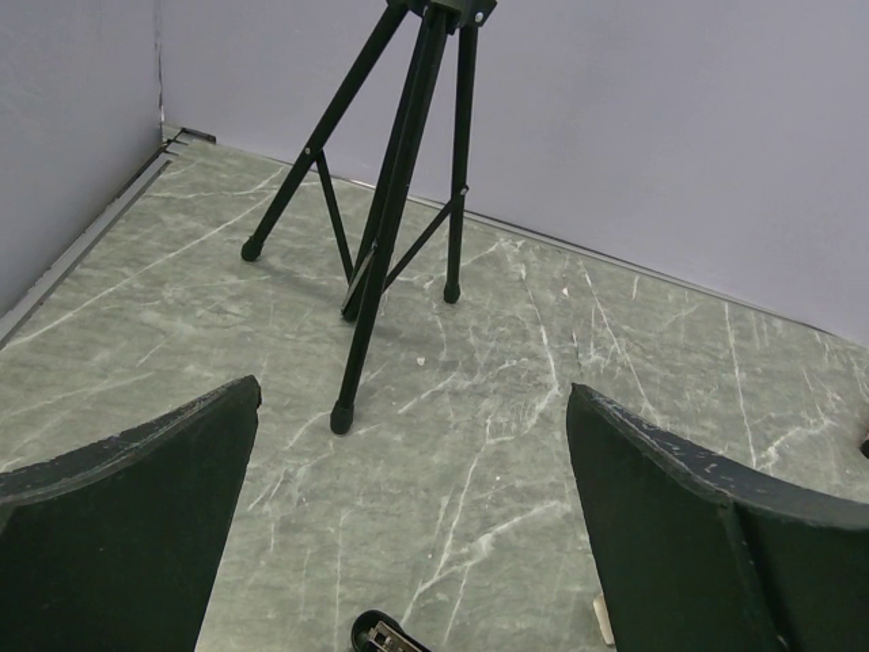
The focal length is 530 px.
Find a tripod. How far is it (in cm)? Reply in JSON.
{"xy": [370, 277], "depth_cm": 38.3}
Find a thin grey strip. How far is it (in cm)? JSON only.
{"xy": [46, 281], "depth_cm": 46.8}
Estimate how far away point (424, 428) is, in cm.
46.8
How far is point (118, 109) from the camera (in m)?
0.567
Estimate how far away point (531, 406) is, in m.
0.523
